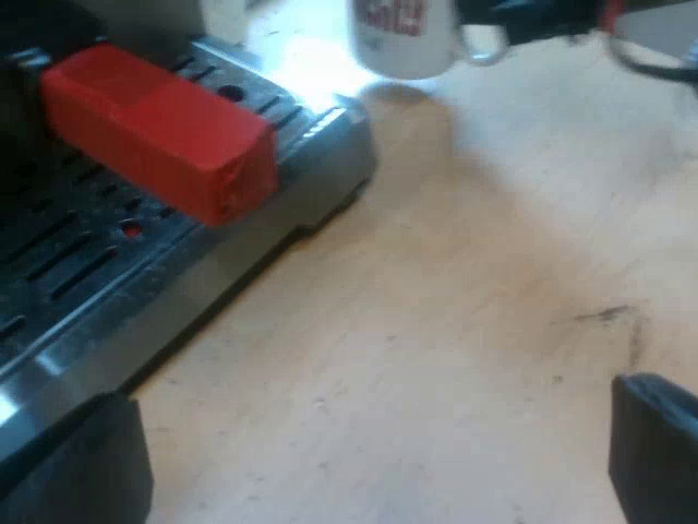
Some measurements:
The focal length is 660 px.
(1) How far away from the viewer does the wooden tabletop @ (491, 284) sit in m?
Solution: 0.371
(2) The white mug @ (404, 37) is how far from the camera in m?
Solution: 0.457
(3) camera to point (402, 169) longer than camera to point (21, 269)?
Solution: Yes.
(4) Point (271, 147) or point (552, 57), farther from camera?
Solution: point (552, 57)
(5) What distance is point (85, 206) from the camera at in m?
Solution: 0.311
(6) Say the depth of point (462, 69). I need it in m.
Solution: 0.520
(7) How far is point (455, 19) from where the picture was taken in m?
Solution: 0.446
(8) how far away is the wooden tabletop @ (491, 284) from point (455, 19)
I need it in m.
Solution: 0.193
